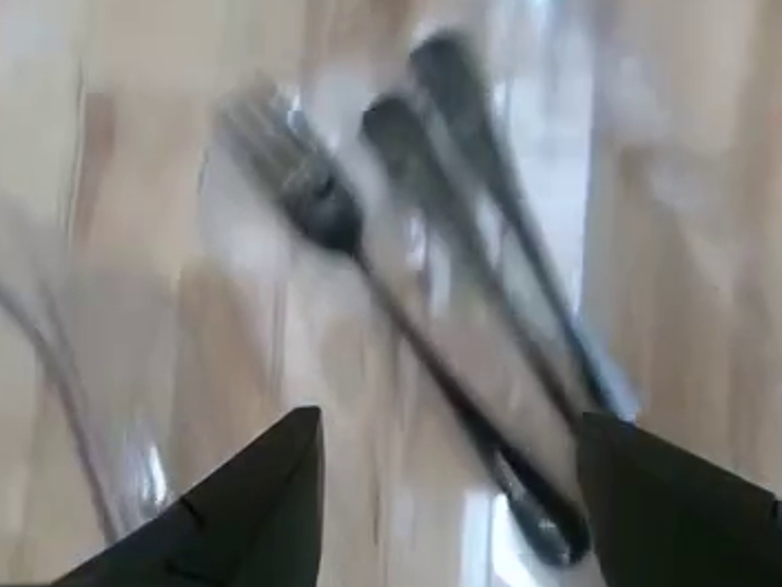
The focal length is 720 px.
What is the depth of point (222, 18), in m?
0.246
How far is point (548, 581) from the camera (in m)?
0.210
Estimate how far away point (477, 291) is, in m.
0.221
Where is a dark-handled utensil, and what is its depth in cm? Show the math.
Location: (282, 156)
Opposite edges: (239, 98), (582, 555)
Size in the image = sqrt((582 - 239)**2 + (555 - 98)**2) = 571 px
Actual size ~ 18.3 cm
Distance from the camera = focal length * actual size / size in the image = 720 * 18.3 / 571 = 23.1 cm
